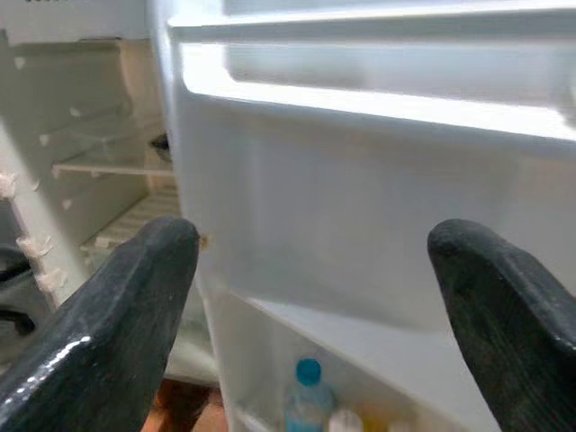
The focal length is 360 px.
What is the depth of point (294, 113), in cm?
24.8
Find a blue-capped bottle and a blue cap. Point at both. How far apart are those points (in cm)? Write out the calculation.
Blue-capped bottle: pixel (310, 398), depth ≈ 45.9 cm
Blue cap: pixel (309, 371), depth ≈ 45.3 cm
Difference across the image ≈ 3.7 cm
Depth difference = 45.9 - 45.3 = 0.6 cm
Total distance = sqrt(difference across the image^2 + depth difference^2) = sqrt(3.7^2 + 0.6^2) = 3.7 cm
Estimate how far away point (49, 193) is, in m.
0.69
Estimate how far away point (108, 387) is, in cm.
5.9
